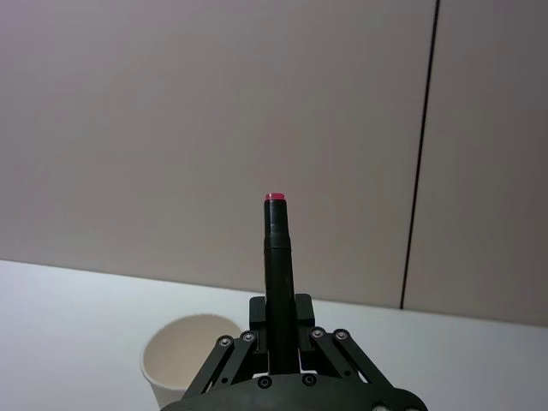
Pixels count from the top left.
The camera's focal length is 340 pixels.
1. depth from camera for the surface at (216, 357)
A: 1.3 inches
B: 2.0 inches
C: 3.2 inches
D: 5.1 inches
D
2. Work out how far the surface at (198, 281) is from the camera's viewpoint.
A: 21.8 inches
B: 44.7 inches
A
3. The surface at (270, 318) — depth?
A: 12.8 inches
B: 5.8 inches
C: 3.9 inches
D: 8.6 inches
B
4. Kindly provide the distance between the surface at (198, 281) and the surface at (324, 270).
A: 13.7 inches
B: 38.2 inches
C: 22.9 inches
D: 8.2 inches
D
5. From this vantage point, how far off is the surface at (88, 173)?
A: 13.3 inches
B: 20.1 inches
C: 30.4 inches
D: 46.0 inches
B
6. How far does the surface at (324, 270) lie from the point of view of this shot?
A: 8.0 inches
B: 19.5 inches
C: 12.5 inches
B
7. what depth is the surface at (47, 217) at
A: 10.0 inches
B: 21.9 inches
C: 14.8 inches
B
